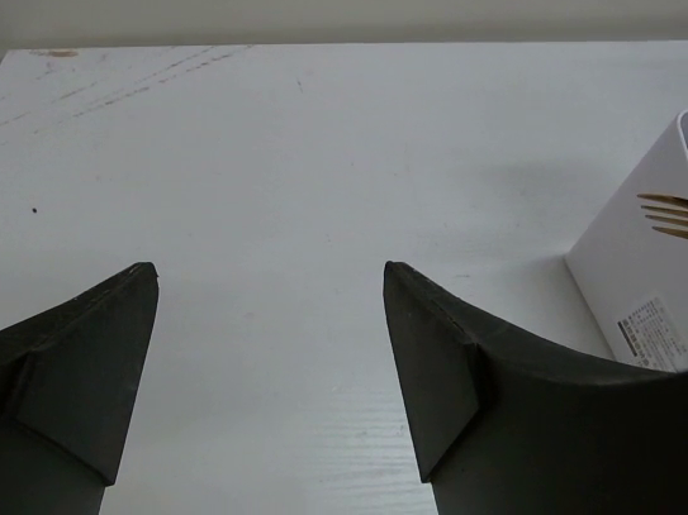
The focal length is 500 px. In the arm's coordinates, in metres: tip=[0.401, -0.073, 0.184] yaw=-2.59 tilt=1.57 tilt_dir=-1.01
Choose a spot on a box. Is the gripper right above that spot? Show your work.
Box: at (627, 262)
Spot straight below the gripper: (273, 434)
Offset right in the picture ≈ 0.208 m
Offset up in the picture ≈ 0.080 m
Picture right, in the arm's axes = (cos(yaw), sin(yaw)) = (cos(-2.59), sin(-2.59)) = (-0.852, -0.524)
Picture up, in the arm's axes = (-sin(yaw), cos(yaw)) = (0.524, -0.852)
Move = offset right × picture right + offset up × picture up = 0.208 × (-0.852, -0.524) + 0.080 × (0.524, -0.852) = (-0.135, -0.177) m
New position = tip + move = (0.401, -0.073) + (-0.135, -0.177) = (0.266, -0.250) m
Length of the move = √((-0.135)² + (-0.177)²) = 0.223 m
Lined up (within 0.02 m)? 0.223 ≥ 0.02, so no
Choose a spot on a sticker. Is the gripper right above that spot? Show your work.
Sticker: at (655, 343)
Spot straight below the gripper: (273, 434)
Offset right in the picture ≈ 0.214 m
Offset up in the picture ≈ 0.036 m
Picture right, in the arm's axes = (cos(yaw), sin(yaw)) = (cos(-2.59), sin(-2.59)) = (-0.852, -0.524)
Picture up, in the arm's axes = (-sin(yaw), cos(yaw)) = (0.524, -0.852)
Move = offset right × picture right + offset up × picture up = 0.214 × (-0.852, -0.524) + 0.036 × (0.524, -0.852) = (-0.163, -0.143) m
New position = tip + move = (0.401, -0.073) + (-0.163, -0.143) = (0.238, -0.216) m
Length of the move = √((-0.163)² + (-0.143)²) = 0.217 m
Lined up (within 0.02 m)? 0.217 ≥ 0.02, so no
